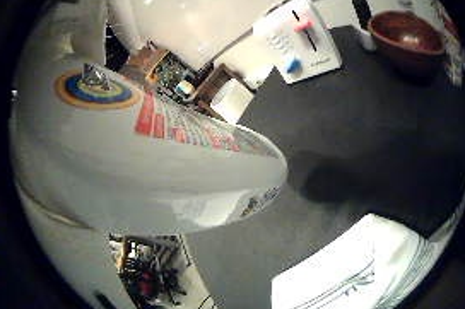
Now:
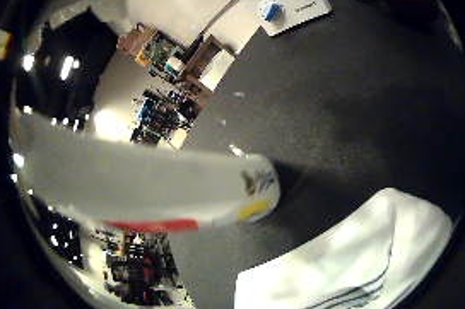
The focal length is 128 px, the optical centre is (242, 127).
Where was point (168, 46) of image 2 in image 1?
[179, 69]
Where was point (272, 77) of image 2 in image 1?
[290, 124]
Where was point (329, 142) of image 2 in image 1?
[333, 180]
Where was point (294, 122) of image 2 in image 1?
[309, 164]
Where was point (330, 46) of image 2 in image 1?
[337, 102]
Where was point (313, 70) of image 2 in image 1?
[323, 124]
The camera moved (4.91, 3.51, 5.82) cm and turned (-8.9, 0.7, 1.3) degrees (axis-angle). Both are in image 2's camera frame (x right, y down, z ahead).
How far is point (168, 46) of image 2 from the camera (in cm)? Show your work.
In image 1: (179, 69)
Lens distortion: too large to triangulate
Depth by eye ≈ 97.5 cm
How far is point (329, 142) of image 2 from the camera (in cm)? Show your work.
In image 1: (333, 180)
Lens distortion: too large to triangulate
Depth by eye ≈ 10.7 cm
